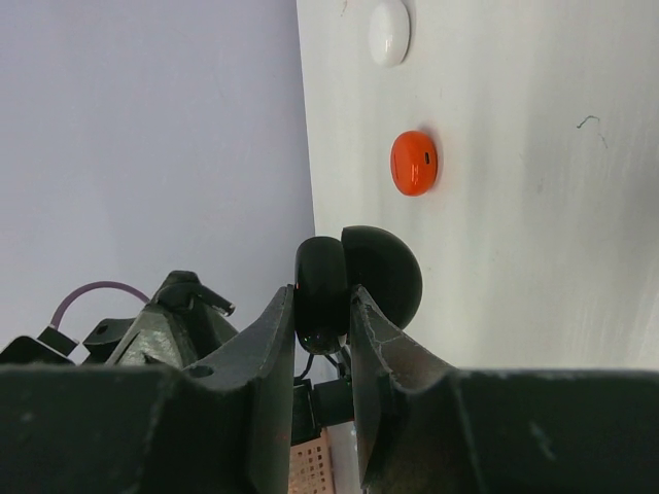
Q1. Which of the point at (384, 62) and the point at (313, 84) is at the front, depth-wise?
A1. The point at (384, 62)

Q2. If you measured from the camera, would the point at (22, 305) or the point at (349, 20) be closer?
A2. The point at (349, 20)

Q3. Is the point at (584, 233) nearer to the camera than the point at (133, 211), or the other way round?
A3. The point at (584, 233)

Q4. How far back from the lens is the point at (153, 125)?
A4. 70.9 cm

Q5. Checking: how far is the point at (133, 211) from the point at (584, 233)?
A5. 74.5 cm

